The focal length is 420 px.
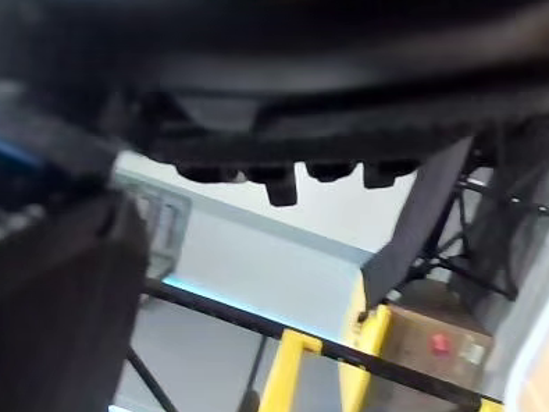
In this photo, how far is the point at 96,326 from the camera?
2.32 inches

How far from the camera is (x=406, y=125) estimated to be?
6.5cm

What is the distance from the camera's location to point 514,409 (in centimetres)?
36.5

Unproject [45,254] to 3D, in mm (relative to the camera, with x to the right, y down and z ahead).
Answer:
(-27, 6, 49)

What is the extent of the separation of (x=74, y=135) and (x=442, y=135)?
2.13 inches

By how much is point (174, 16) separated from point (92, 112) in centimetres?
1.7

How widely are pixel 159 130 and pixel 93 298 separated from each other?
0.03m

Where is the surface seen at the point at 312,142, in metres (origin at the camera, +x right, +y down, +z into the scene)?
(0.006, -0.010, 0.067)

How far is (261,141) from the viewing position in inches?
2.59

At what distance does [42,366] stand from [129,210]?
0.077ft

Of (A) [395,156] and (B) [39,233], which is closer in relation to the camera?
(B) [39,233]

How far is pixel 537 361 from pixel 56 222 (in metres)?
0.43

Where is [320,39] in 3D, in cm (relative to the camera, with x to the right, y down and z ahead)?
(0.5, -1.9, 5.3)

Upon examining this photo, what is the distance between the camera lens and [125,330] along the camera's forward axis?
0.07 metres

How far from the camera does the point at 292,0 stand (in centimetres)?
5.1

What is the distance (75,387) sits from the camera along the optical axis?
0.192ft

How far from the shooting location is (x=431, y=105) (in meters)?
0.06

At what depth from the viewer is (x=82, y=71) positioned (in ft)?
0.18

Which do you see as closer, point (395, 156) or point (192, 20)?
point (192, 20)
